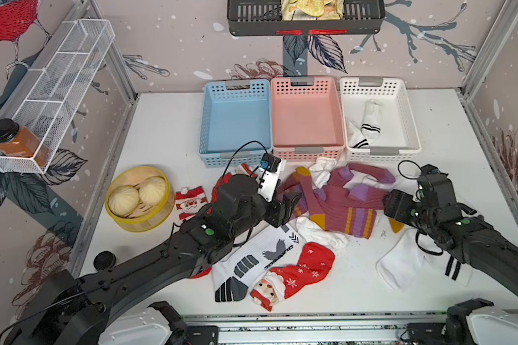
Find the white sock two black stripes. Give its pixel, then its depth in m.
(371, 126), 1.102 m
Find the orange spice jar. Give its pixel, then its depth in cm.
(10, 140), 60.6 cm
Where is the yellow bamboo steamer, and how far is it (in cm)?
(138, 199), 91.7 cm
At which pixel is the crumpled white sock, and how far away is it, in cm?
(323, 167), 101.3 cm
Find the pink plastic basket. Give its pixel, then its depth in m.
(307, 112), 1.176 m
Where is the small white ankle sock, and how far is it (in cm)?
(309, 233), 88.7 cm
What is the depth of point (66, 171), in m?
0.929
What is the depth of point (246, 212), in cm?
64.1
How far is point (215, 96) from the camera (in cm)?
118.1
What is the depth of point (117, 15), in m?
1.062
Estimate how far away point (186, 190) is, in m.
0.968
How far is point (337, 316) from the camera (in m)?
0.807
